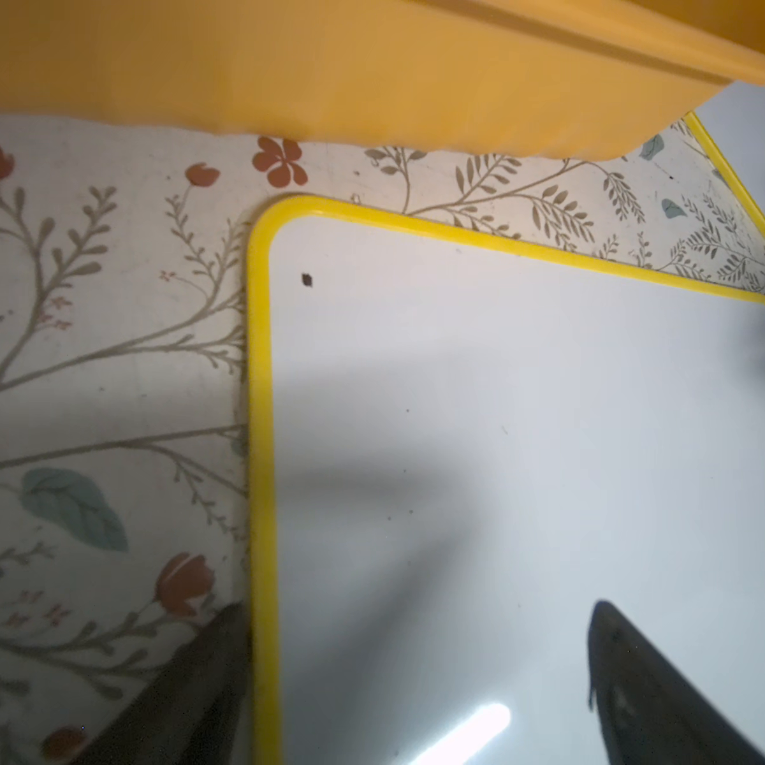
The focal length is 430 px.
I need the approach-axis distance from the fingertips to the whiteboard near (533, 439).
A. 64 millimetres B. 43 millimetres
A
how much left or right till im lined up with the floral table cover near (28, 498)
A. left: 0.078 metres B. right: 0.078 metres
A
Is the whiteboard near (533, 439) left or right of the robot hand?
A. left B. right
B
